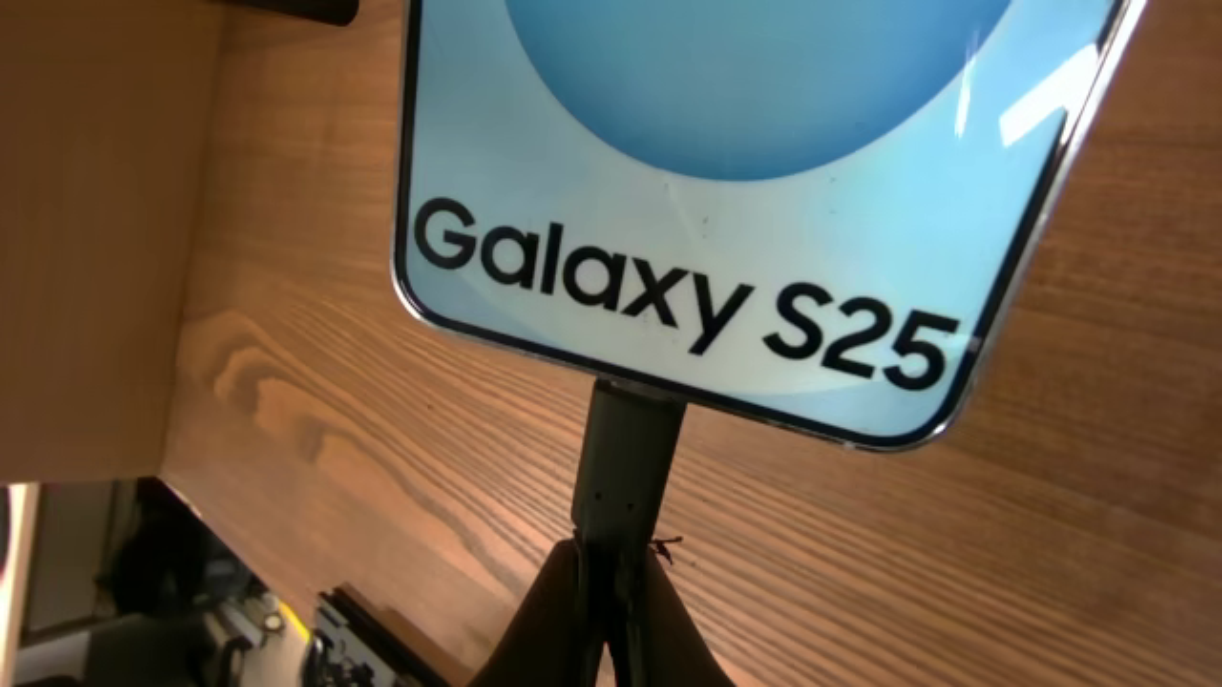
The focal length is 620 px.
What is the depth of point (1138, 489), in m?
0.23
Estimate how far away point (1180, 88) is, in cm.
22.7
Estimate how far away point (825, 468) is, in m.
0.29
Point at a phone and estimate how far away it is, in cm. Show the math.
Position in the image: (732, 184)
Edge pixels: (396, 225), (1041, 225)
Apparent span = 1041 − 396 = 645 px
Actual span ≈ 6.5 cm
Depth = focal length × actual span / apparent span = 620 × 6.5 / 645 = 6.2 cm
